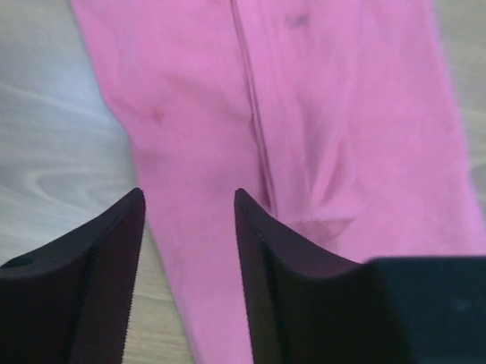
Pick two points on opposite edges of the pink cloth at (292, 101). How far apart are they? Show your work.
Actual size ≈ 22.5 cm
Edges: (134, 154), (440, 52)
Size in the image = √((440 - 134)² + (154 - 52)²) = 323 px
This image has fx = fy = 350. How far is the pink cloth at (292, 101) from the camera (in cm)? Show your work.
Depth = focal length · actual size / size in the image = 350 · 22.5 / 323 = 24.4 cm
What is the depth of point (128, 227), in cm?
12.0
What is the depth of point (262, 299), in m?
0.083
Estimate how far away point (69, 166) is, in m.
0.232
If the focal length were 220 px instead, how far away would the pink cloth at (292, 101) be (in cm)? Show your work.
Depth = focal length · actual size / size in the image = 220 · 22.5 / 323 = 15.3 cm
